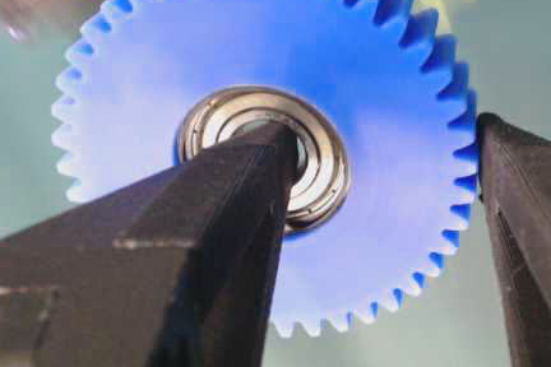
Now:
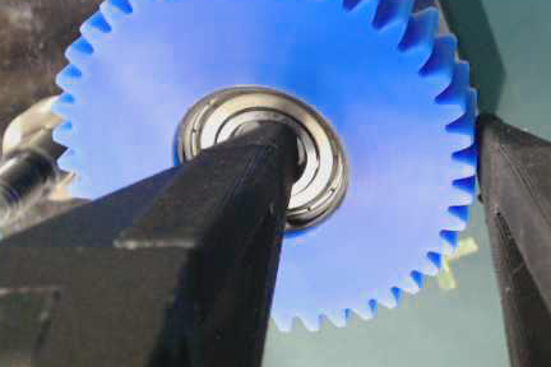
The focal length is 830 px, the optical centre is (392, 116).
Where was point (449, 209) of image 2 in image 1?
moved
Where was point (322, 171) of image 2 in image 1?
moved
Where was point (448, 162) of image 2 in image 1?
moved
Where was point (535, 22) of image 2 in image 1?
out of view
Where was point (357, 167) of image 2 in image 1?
moved
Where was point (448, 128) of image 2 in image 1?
moved
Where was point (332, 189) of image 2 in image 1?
moved
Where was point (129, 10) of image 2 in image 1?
moved
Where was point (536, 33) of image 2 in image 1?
out of view
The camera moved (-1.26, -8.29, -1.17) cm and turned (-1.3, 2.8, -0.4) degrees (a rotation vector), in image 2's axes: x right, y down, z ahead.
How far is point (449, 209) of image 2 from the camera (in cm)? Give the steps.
Match in image 1: it moved, so can't triangulate
Depth by eye ≈ 15.8 cm
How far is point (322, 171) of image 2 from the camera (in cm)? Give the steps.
Match in image 1: it moved, so can't triangulate
Depth by eye ≈ 15.9 cm
